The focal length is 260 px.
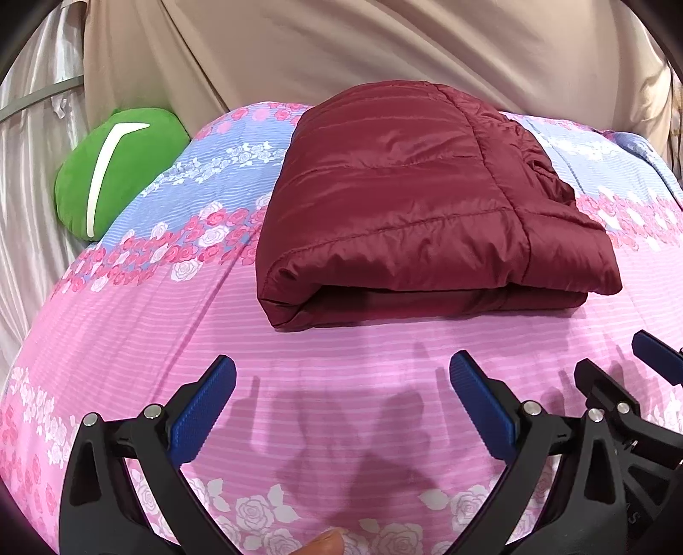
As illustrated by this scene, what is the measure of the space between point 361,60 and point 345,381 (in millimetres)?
524

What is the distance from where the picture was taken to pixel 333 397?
0.420ft

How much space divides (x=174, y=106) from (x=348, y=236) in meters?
0.62

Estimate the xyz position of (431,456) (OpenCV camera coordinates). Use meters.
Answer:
(0.043, 0.083, 0.100)

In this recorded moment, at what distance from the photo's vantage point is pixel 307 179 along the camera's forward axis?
0.501 feet

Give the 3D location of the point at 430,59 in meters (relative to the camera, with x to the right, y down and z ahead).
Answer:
(0.171, -0.415, 0.349)

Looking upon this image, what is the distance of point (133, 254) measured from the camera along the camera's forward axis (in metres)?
0.29

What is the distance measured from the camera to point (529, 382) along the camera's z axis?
112 mm

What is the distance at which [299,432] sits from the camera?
4.60 inches

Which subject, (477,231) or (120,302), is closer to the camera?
(477,231)

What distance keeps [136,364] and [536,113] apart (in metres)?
0.82

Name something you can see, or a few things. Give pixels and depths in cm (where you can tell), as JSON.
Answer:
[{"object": "green cushion", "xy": [115, 171]}, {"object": "beige curtain", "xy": [384, 43]}, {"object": "dark red quilted jacket", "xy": [406, 201], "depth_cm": 12.6}]

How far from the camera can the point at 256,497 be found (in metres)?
0.10

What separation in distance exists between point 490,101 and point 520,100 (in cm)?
8.6

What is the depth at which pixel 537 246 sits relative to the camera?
0.351ft

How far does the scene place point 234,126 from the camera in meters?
0.42

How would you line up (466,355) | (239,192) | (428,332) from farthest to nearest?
1. (239,192)
2. (428,332)
3. (466,355)

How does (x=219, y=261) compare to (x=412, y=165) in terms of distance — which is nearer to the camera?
(x=412, y=165)
